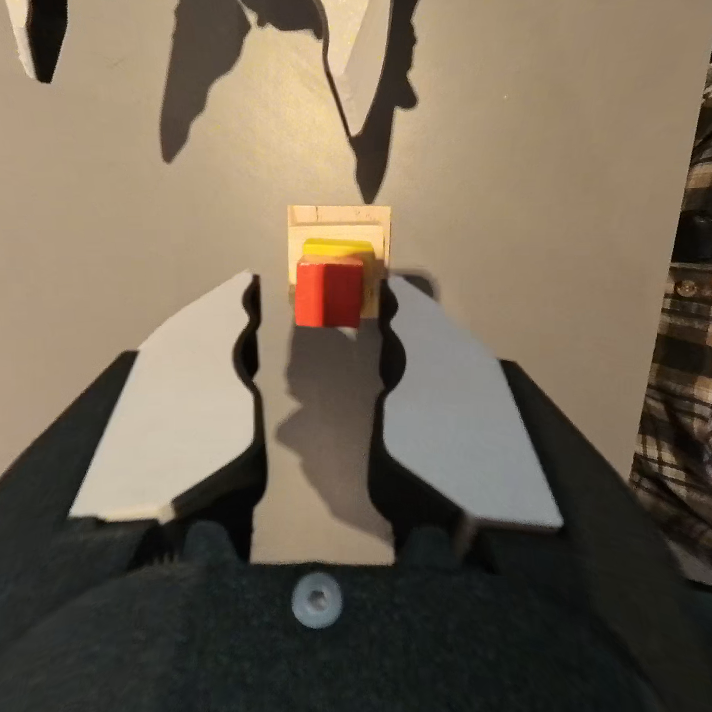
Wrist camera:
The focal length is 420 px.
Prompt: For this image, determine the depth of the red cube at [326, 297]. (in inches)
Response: 5.0 inches

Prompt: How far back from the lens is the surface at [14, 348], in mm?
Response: 273 millimetres

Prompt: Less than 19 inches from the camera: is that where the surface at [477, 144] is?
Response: yep

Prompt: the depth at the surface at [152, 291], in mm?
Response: 260 millimetres

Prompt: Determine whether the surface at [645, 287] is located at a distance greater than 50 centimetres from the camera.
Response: nope

